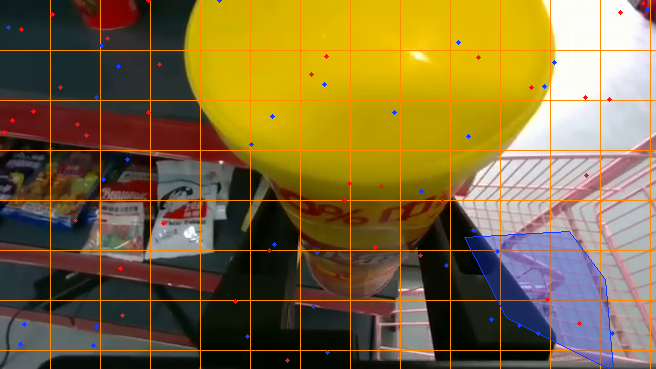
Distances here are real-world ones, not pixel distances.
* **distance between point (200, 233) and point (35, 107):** 394mm
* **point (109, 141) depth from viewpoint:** 356mm
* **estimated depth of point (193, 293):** 1032mm
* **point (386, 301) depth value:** 648mm
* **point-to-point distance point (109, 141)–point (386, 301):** 525mm
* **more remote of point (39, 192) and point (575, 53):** point (575, 53)
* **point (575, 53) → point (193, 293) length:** 2596mm
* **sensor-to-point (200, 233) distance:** 697mm
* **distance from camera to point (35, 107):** 350mm
